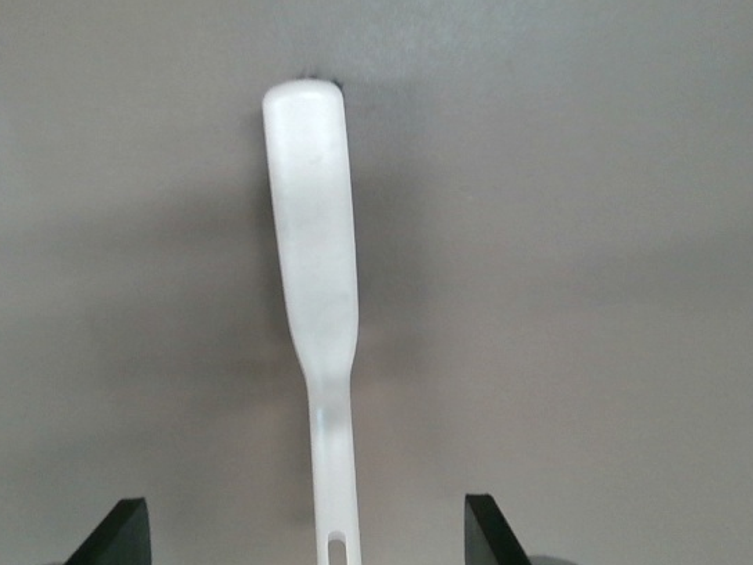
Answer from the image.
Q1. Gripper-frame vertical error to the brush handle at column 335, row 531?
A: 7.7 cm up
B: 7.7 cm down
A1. B

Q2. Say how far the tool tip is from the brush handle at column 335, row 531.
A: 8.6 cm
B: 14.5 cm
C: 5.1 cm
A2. B

